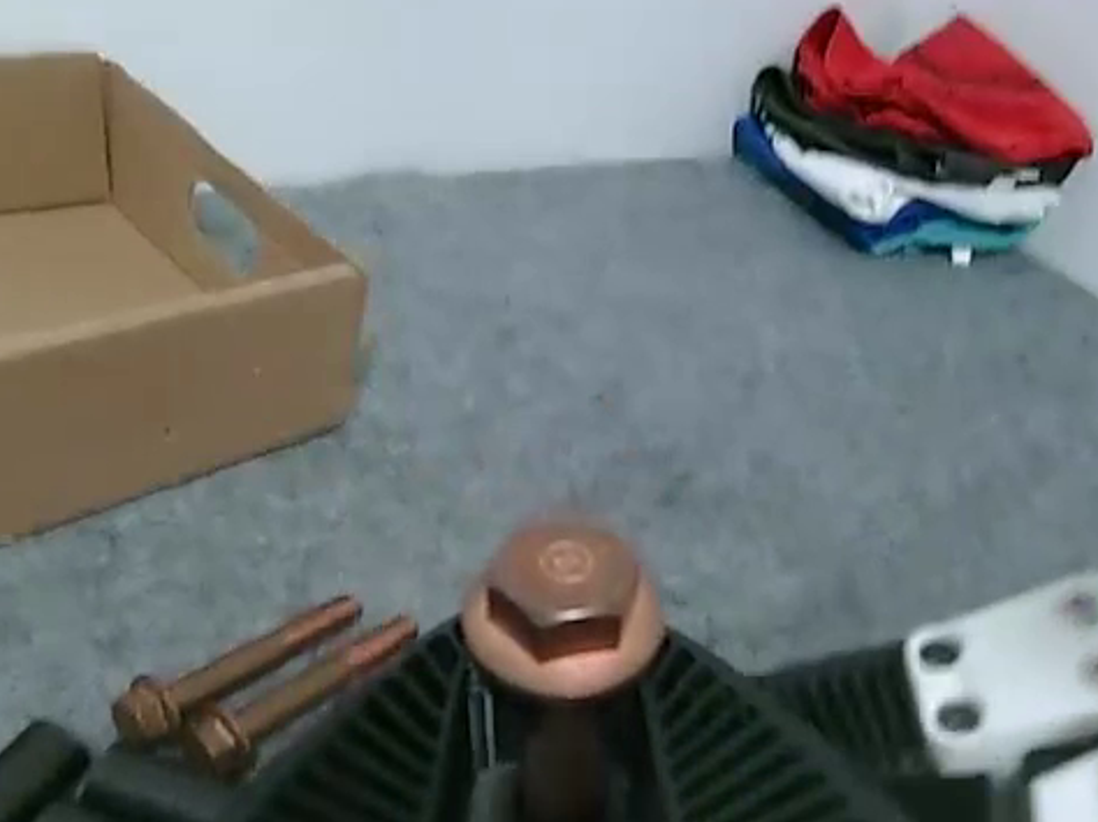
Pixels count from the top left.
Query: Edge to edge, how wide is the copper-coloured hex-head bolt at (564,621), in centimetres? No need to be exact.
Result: 2
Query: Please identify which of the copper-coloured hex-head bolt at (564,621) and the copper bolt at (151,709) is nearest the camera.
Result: copper-coloured hex-head bolt
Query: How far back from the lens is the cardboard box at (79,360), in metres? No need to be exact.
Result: 0.29
